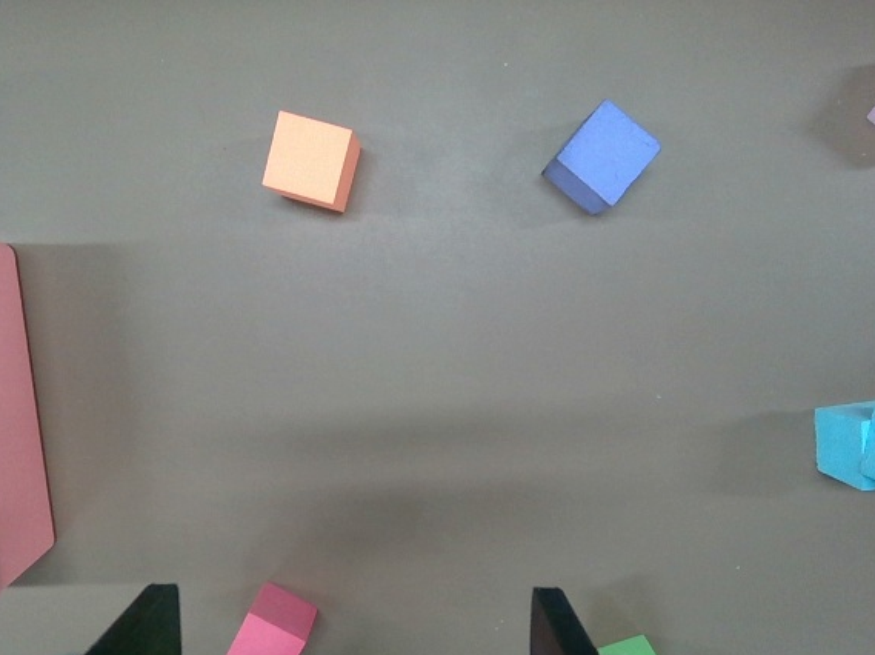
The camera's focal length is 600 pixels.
the blue block at column 611, row 149 up/down from approach axis (gripper frame) - 8 inches up
the cube at column 314, row 154 up/down from approach axis (gripper frame) - 8 inches up
the cube at column 314, row 154 observed depth - 18 inches
the cube at column 314, row 154 sideways distance from gripper - 2 inches to the left
the blue block at column 611, row 149 L/R - right
